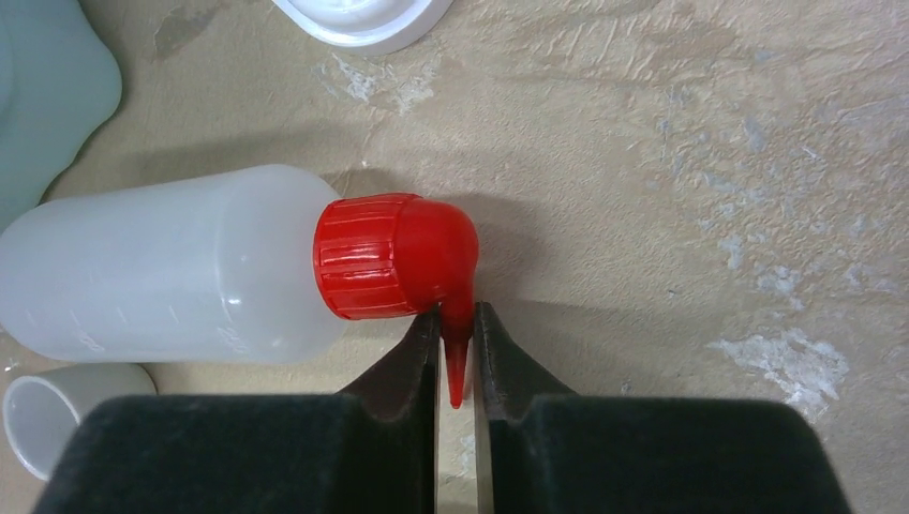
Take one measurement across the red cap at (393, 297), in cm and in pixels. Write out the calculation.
Actual span ≈ 4.0 cm
Endpoints: (321, 291), (472, 304)
Span in the image = √((472 − 321)² + (304 − 291)²) = 152 px
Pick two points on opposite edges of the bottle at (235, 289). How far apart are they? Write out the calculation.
Actual span ≈ 5.4 cm
Endpoints: (227, 361), (249, 169)
Span in the image = √((249 − 227)² + (361 − 169)²) = 193 px
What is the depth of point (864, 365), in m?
0.121
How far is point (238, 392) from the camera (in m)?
0.194
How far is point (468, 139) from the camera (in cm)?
14.5
